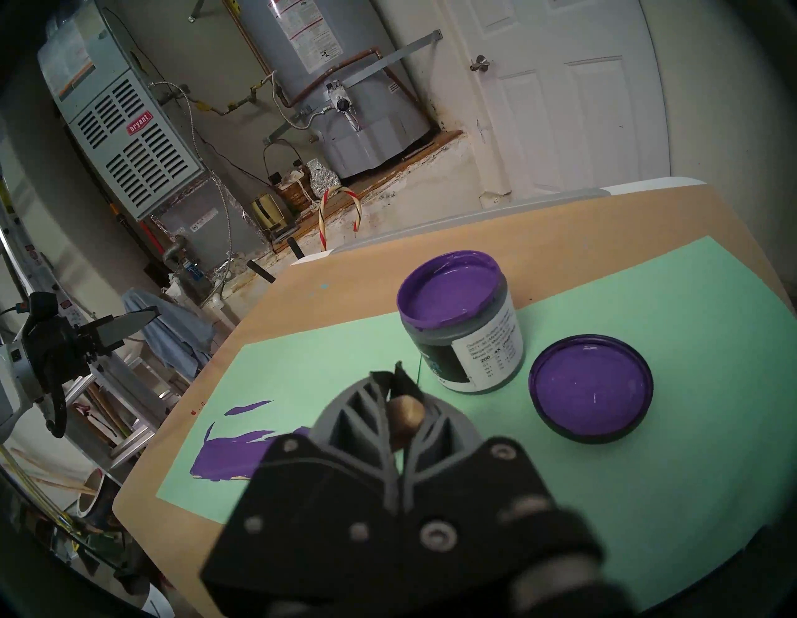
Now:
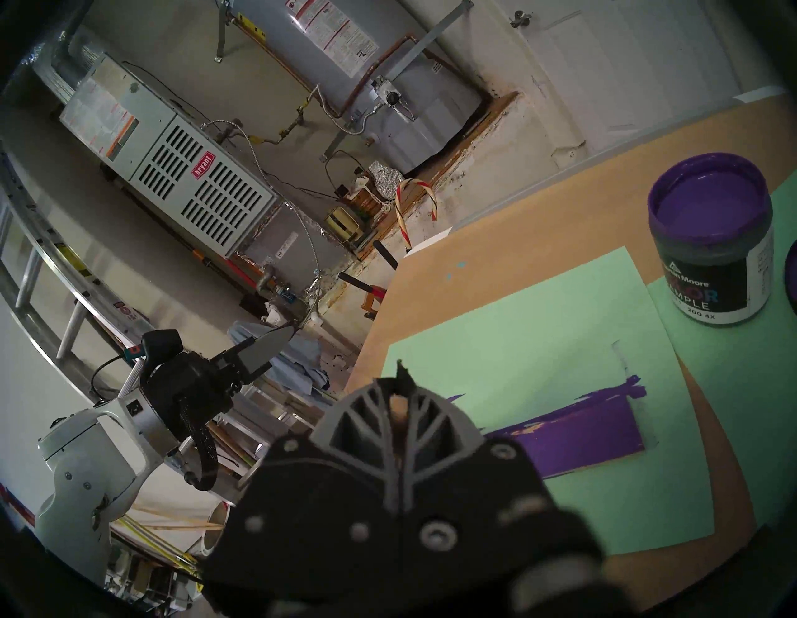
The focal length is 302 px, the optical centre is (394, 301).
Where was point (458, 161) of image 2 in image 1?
[392, 181]
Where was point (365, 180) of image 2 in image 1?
[301, 174]
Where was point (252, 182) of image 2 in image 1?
[182, 150]
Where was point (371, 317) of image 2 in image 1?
hidden
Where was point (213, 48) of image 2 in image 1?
[190, 6]
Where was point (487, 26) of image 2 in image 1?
[450, 61]
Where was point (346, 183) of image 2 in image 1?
[282, 172]
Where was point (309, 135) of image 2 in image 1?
[258, 115]
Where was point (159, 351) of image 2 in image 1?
[41, 310]
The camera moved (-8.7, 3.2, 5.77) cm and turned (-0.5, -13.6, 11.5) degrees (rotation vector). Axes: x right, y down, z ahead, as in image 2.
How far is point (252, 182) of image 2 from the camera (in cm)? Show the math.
Same point in image 1: (182, 150)
Lens distortion: too large to triangulate
Estimated depth ~ 118.6 cm
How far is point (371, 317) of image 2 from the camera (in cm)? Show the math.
Same point in image 1: hidden, so can't triangulate
Estimated depth ~ 139.0 cm
